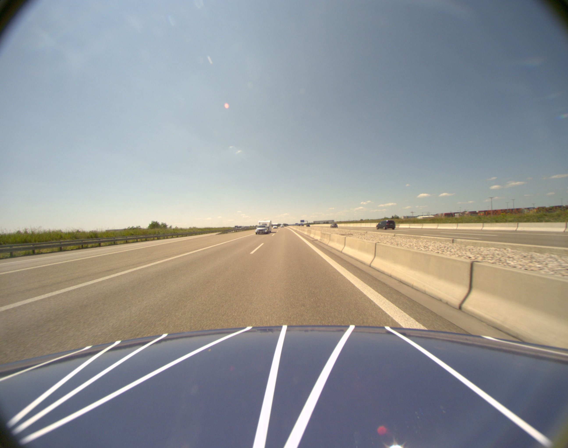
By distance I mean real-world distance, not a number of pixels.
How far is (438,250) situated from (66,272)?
44.2ft

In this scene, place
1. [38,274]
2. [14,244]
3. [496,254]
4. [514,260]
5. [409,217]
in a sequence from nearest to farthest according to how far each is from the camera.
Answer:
[514,260] < [496,254] < [38,274] < [14,244] < [409,217]

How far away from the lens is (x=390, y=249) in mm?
6554

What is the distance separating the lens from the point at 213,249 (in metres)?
13.9

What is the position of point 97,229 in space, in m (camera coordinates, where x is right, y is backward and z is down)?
(-23.84, -25.31, 0.43)

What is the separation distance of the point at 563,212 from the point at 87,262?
3898 centimetres

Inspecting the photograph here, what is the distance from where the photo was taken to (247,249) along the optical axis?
13464mm

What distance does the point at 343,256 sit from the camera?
31.9ft

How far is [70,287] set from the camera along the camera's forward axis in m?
5.82

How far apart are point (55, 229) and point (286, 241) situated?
948 inches

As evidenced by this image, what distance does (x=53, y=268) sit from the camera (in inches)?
353

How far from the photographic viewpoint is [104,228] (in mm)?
27427

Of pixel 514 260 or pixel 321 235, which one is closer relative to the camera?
pixel 514 260

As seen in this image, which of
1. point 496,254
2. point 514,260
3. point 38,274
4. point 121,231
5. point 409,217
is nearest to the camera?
point 514,260

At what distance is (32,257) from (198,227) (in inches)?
2055

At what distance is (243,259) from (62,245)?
19086mm

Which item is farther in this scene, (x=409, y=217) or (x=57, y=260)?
(x=409, y=217)

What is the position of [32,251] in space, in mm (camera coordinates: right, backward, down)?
(-19672, -15563, 2001)

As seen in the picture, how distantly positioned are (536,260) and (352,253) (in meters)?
5.35

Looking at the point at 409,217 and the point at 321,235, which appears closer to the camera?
the point at 321,235

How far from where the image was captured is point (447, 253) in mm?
5217

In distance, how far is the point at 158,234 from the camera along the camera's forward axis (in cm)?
3280

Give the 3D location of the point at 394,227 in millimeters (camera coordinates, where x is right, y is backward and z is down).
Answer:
(18139, -33036, 223)
